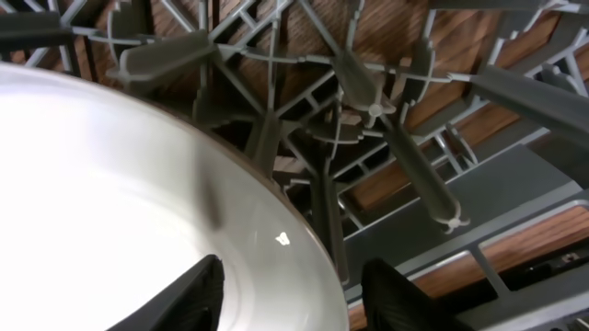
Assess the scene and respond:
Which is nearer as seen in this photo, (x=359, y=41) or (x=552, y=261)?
(x=359, y=41)

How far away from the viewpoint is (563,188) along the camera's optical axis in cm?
13.9

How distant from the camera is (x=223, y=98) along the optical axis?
0.551 feet

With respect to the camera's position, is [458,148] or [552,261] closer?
[458,148]

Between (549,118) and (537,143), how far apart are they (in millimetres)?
74

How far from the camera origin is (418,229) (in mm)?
175

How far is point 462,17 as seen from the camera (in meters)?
0.150

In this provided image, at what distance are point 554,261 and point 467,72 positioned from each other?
17.9 centimetres

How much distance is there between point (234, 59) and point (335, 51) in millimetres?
53

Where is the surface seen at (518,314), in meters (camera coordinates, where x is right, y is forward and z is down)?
(0.090, 0.117, 0.060)

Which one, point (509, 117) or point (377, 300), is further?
point (509, 117)

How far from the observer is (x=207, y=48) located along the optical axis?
0.144m

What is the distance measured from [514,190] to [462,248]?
4.1 cm

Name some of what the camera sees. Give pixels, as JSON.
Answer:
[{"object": "plate", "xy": [111, 185]}]

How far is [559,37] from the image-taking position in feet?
0.496

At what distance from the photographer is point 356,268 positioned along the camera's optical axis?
183 millimetres

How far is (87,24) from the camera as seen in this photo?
0.155 meters

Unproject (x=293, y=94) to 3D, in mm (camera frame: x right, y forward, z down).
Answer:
(1, 166, -39)
